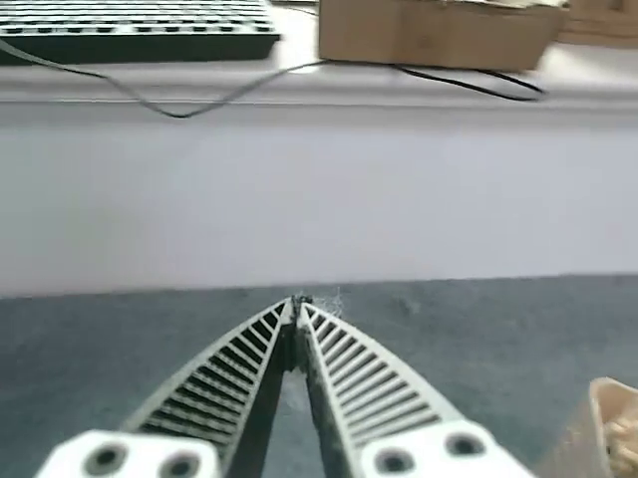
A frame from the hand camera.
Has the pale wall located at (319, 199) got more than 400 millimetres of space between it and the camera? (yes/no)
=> yes
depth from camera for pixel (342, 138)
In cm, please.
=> 41.9 centimetres
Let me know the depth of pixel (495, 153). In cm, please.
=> 44.7 centimetres
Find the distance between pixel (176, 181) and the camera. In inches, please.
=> 17.1 inches
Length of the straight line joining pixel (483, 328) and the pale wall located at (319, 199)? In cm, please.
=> 25.5 centimetres
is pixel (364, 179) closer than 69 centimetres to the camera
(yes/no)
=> yes
